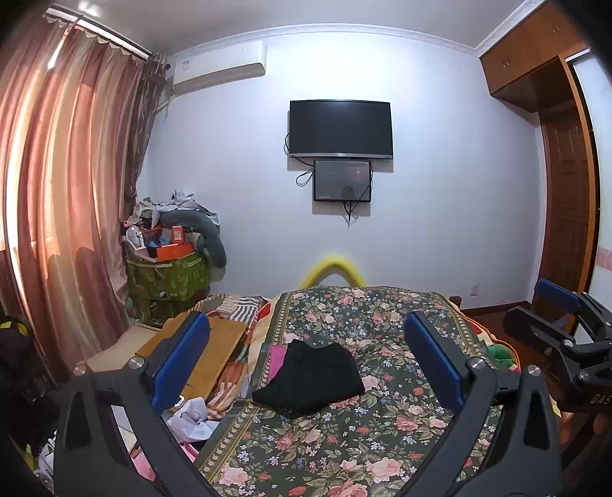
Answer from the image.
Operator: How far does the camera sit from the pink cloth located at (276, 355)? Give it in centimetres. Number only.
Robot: 65.6
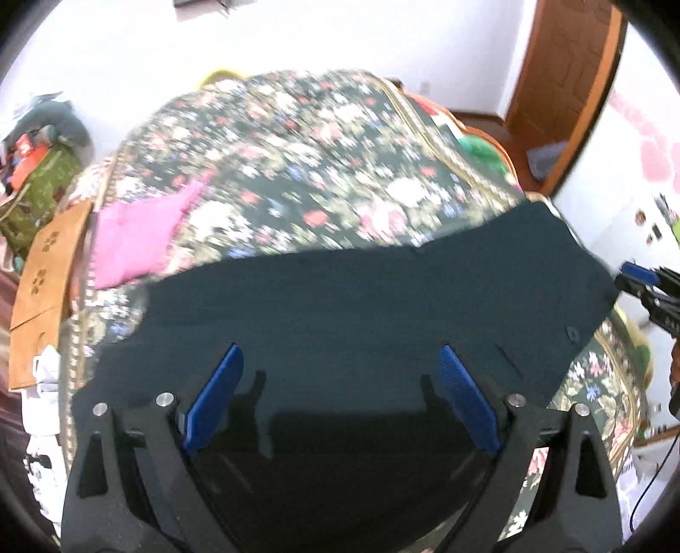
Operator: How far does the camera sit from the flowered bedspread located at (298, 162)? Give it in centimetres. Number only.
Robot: 33.5
